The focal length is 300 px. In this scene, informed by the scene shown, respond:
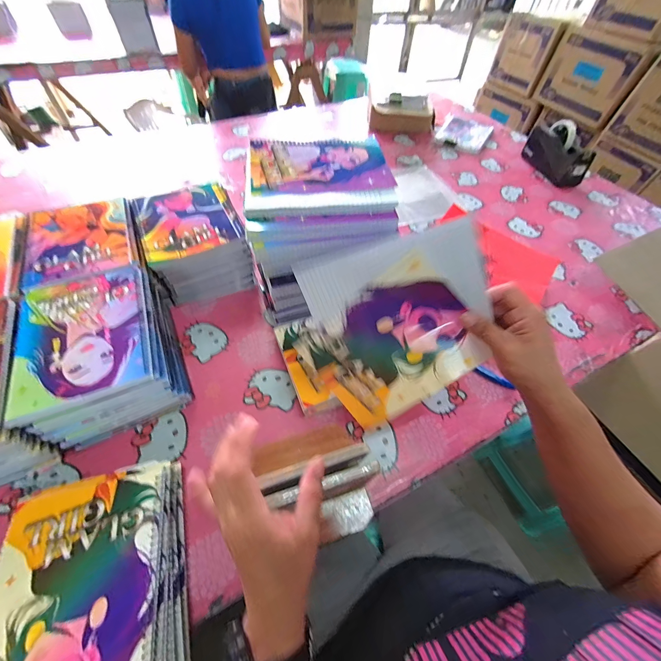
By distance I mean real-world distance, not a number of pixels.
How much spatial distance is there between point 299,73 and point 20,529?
7.596 ft

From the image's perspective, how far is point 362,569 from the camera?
1.338ft

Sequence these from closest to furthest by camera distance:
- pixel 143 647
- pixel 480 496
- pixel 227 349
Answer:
pixel 143 647
pixel 227 349
pixel 480 496

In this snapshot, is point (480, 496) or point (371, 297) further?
point (480, 496)

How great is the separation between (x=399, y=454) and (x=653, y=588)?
25.8 cm

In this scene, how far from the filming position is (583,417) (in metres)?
0.284

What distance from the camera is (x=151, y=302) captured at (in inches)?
17.84

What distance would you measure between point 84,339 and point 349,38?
89.70 inches

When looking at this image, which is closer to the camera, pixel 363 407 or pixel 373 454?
pixel 363 407

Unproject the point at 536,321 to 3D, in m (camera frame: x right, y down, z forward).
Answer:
(0.199, -0.009, 0.288)

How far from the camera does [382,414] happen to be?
38.4 centimetres

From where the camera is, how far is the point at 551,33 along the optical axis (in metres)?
1.477

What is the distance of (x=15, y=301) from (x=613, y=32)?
230.7 cm

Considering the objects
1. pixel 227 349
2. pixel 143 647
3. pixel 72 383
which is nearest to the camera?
pixel 143 647

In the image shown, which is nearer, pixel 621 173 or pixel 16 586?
pixel 16 586

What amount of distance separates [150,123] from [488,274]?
230.3 cm

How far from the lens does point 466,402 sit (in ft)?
1.581

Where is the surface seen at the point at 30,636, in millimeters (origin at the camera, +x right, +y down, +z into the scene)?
(-266, 272, 265)

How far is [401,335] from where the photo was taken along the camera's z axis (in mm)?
350

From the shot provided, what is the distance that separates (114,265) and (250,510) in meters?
0.432

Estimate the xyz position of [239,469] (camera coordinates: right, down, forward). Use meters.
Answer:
(-0.069, 0.106, 0.227)

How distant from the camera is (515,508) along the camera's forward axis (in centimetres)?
111.3

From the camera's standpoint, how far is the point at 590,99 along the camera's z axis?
1456 mm
